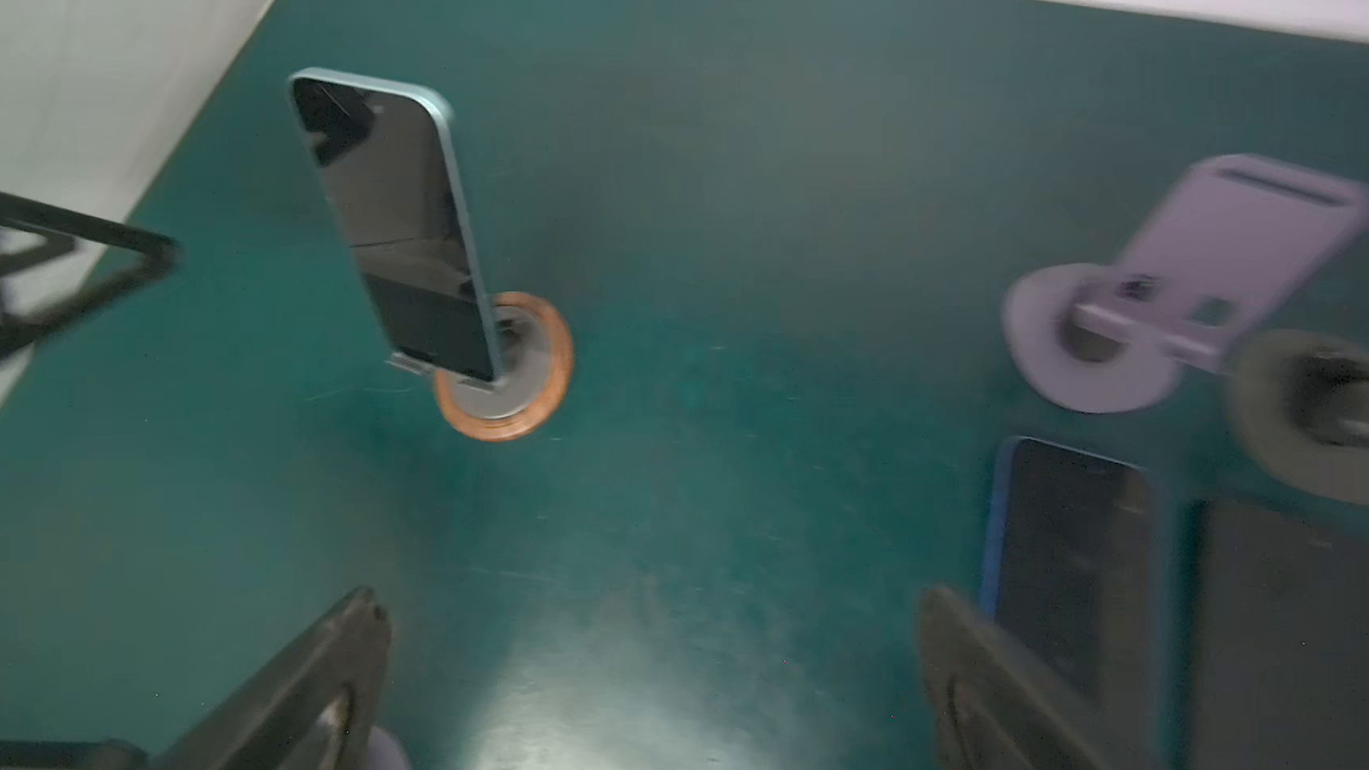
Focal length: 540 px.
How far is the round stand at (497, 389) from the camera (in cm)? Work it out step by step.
True size ≈ 9.4 cm
Opposite edges: (463, 433), (557, 312)
Size in pixels = √((557 - 463)² + (433 - 312)²) = 153 px
Depth = focal length × true size / size in pixels = 540 × 9.4 / 153 = 33.2 cm
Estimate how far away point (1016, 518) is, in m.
0.285
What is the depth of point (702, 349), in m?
0.345
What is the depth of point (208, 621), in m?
0.335
